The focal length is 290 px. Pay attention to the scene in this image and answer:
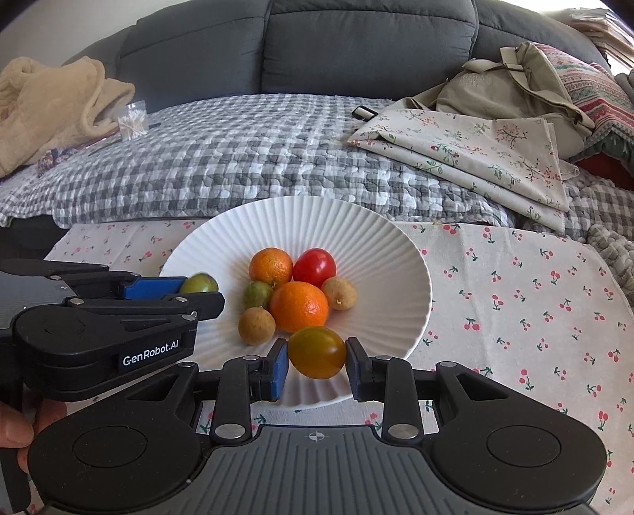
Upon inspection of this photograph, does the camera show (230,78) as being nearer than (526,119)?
No

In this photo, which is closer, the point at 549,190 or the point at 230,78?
the point at 549,190

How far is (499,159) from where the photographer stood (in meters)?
0.347

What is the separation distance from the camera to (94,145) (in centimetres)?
60.9

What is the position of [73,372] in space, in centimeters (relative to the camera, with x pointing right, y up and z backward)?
(-8.0, -3.2, -6.8)

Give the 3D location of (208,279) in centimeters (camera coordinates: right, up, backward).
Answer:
(-7.6, -0.4, -19.7)

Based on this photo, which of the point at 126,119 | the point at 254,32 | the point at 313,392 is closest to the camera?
the point at 313,392

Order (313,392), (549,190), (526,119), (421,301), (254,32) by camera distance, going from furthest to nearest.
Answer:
1. (254,32)
2. (526,119)
3. (549,190)
4. (421,301)
5. (313,392)

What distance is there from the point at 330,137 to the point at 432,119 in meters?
0.195

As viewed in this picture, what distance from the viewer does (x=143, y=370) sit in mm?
101

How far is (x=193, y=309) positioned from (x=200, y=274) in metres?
0.041

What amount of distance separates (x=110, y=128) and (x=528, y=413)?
1078 mm

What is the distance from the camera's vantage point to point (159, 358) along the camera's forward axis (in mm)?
111

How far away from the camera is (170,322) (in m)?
0.121

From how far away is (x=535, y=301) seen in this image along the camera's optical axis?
230 mm

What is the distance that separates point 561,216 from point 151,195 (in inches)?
21.39

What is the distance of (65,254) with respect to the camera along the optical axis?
32.5 cm

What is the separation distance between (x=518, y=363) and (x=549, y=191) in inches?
9.75

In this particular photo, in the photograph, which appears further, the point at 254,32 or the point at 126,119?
the point at 254,32

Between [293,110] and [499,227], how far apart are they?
18.36 inches

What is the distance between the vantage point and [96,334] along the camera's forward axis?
8.4 cm

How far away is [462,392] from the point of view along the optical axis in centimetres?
6.9

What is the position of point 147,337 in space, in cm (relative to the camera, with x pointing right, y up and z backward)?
(-6.7, -2.5, -10.1)
